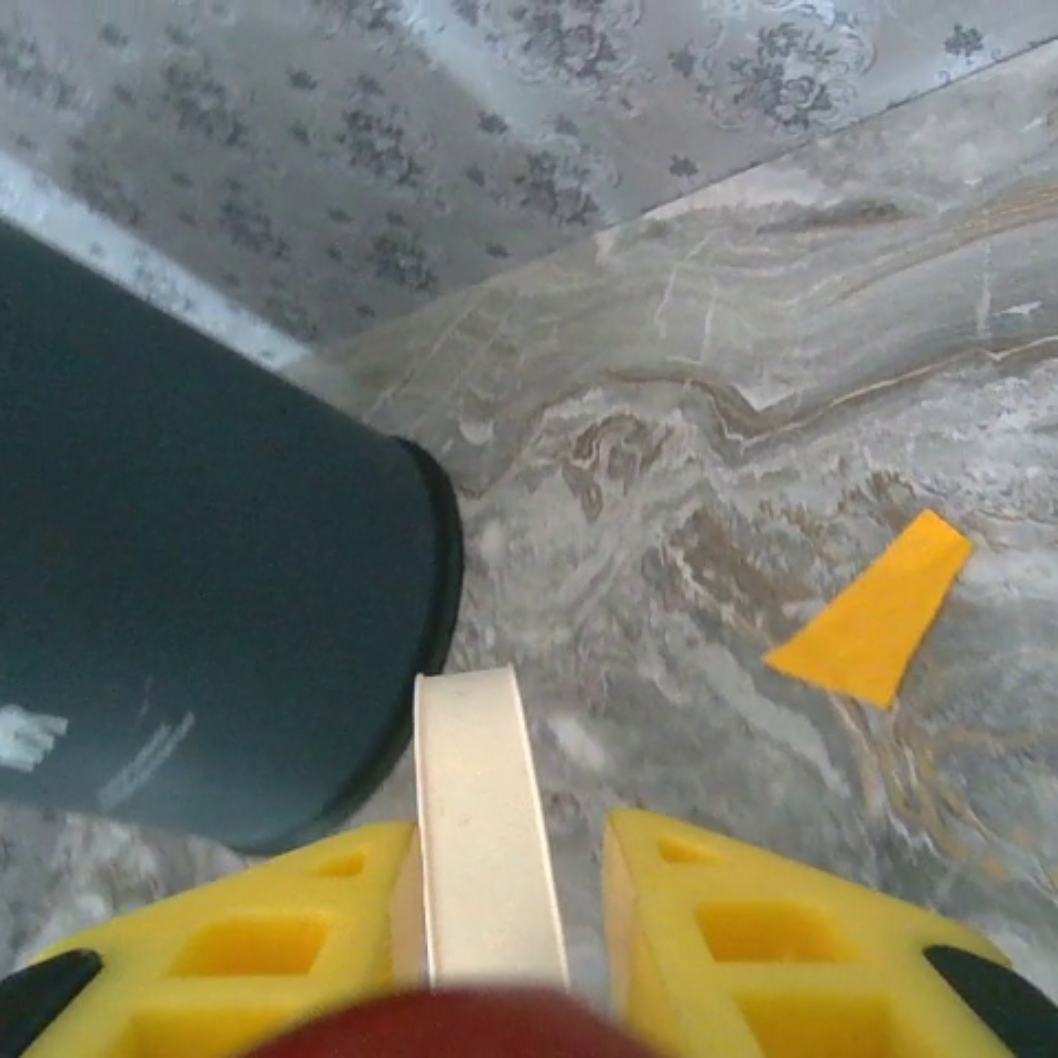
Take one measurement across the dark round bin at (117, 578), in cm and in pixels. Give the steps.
Real span ≈ 19.8 cm
Edges: (49, 803), (148, 306)
Apparent span = √((148 - 49)² + (803 - 306)²) = 507 px
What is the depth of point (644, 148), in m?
0.378
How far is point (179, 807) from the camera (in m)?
0.359
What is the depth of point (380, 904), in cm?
7.4
